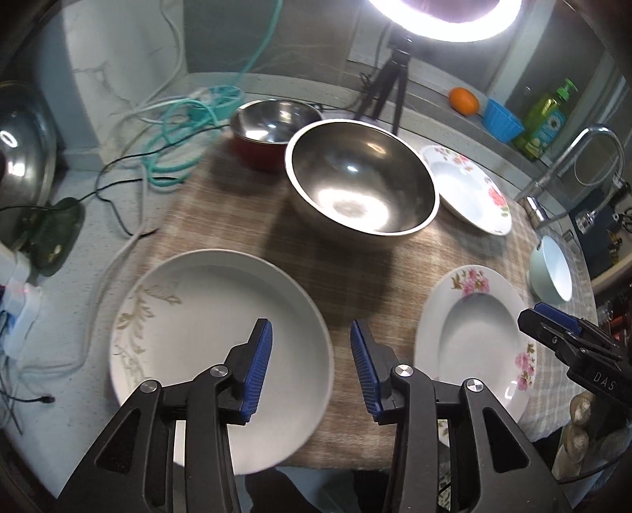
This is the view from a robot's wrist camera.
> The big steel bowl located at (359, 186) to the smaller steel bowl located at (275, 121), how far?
14 centimeters
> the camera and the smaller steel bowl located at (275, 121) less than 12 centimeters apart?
no
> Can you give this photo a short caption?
Dishes on a checked cloth
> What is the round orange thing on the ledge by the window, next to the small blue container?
It looks like an orange
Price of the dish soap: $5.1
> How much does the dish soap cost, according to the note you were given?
The dish soap costs $5.1.
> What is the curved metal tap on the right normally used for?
It's normally used for running water into a sink.
